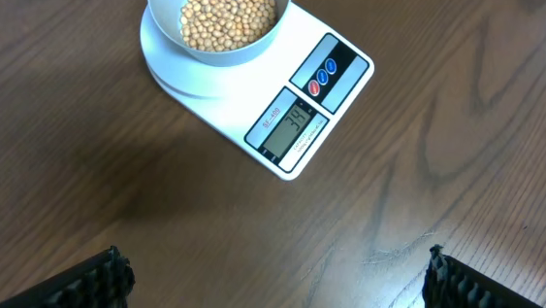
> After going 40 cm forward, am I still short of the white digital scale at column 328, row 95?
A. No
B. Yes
A. No
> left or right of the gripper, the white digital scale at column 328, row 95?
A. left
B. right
B. right
